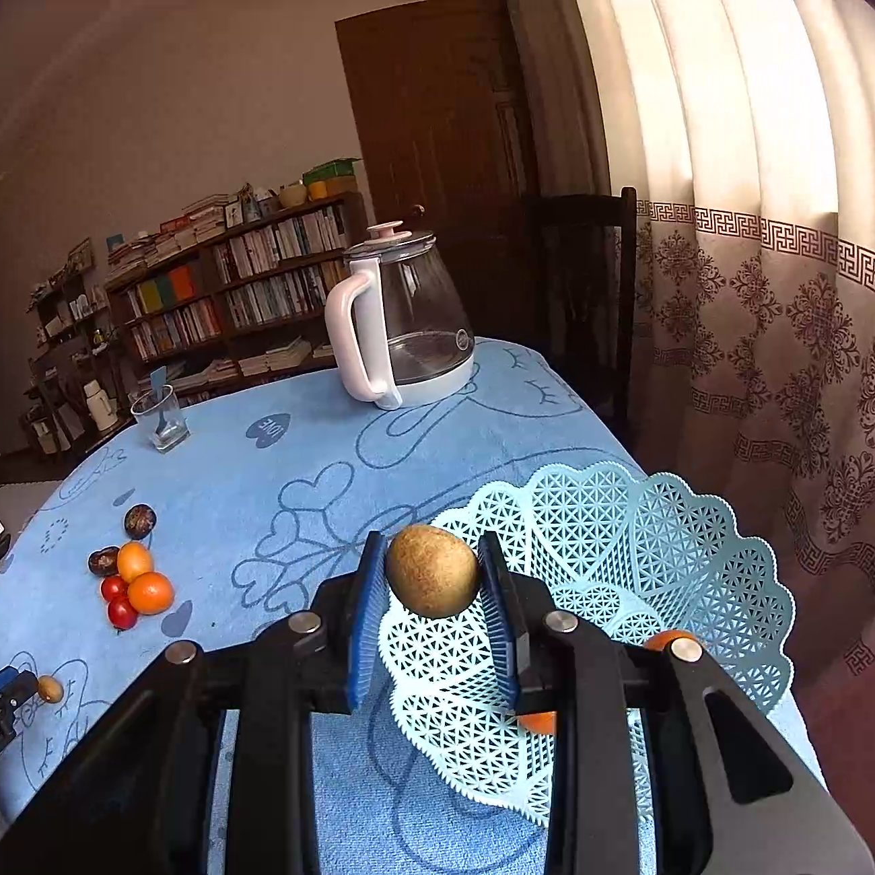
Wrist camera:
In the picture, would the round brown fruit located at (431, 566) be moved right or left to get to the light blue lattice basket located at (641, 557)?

right

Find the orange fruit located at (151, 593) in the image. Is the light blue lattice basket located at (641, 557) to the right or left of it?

right

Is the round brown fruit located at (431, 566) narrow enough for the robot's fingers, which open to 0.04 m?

yes

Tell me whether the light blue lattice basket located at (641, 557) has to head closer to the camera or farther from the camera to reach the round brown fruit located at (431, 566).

closer

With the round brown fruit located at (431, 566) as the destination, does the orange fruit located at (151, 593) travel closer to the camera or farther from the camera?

closer

